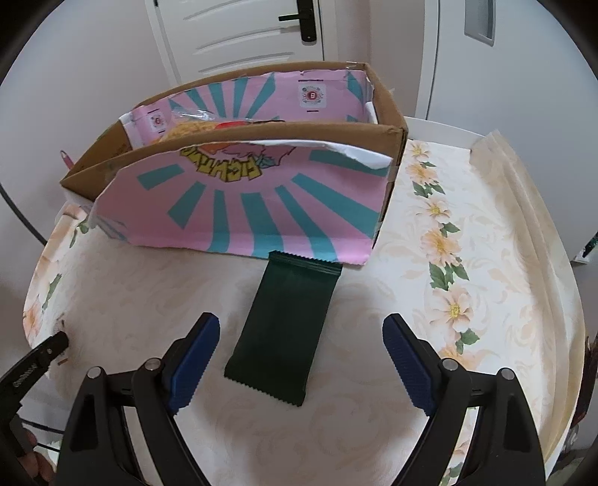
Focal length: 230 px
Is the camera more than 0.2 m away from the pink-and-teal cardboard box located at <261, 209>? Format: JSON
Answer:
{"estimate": false}
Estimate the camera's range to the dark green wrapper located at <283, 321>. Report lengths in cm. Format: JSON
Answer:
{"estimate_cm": 14.0}
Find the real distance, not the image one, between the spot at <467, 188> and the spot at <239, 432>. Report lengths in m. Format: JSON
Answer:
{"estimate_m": 0.306}
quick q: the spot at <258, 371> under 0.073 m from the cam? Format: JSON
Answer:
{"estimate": false}
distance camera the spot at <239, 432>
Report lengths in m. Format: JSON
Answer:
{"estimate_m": 0.107}
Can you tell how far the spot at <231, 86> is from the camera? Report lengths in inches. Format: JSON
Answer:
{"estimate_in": 8.0}
